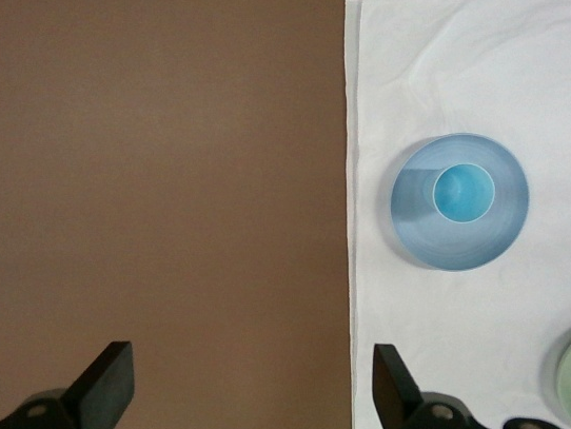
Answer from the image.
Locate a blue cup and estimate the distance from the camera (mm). (464, 193), 586 mm
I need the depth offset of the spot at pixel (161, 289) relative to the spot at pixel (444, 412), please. about 525 mm
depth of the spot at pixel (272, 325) about 639 mm
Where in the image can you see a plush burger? I don't see the plush burger anywhere in the frame.
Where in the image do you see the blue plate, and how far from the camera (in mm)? (417, 234), 600 mm
